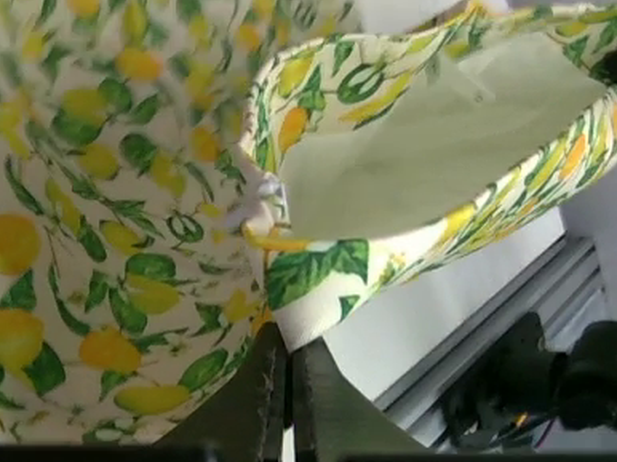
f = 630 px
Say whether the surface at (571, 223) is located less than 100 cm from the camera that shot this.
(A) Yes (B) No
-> (A)
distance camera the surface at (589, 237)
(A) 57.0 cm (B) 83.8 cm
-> (B)
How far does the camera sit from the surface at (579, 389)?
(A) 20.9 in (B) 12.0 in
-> (A)
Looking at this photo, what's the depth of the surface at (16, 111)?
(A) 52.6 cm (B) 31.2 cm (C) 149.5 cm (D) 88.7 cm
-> (B)
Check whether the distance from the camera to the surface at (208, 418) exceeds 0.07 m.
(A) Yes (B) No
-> (A)
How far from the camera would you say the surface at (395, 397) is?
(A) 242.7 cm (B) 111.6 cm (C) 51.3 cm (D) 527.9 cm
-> (C)
